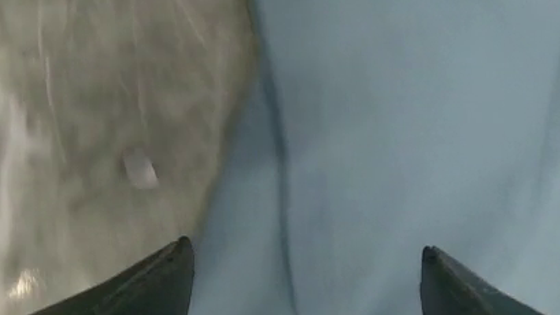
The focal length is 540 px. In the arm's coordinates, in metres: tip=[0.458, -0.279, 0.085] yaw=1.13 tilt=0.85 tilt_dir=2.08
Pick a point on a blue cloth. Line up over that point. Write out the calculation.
Blue cloth: at (466, 66)
Spot straight below the gripper: (215, 205)
Gap right in the image ~ 0.129 m
Gap up in the image ~ 0.052 m
Image right, in the arm's axes = (cos(yaw), sin(yaw)) = (cos(1.13), sin(1.13)) = (0.427, 0.904)
Image up, in the arm's axes = (-sin(yaw), cos(yaw)) = (-0.904, 0.427)
Move = gap right * image right + gap up * image up = 0.129 * (0.427, 0.904) + 0.052 * (-0.904, 0.427) = (0.008, 0.139) m
New position = tip + move = (0.458, -0.279) + (0.008, 0.139) = (0.466, -0.140) m
Distance to move = sqrt(0.008**2 + 0.139**2) = 0.139 m
Lined up to begin with (within 0.02 m)? 0.139 >= 0.02, so no
